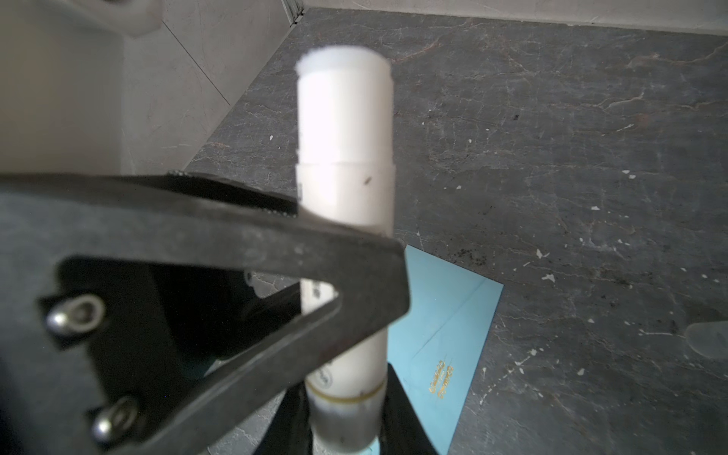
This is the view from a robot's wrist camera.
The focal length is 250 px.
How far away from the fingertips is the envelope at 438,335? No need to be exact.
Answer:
About 21 centimeters.
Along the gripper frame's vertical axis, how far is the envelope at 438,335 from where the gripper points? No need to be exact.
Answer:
13 centimeters down.
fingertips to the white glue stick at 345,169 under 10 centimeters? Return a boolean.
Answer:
True
